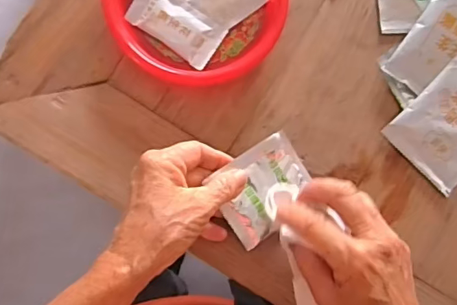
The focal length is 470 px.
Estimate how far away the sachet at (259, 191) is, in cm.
38.2
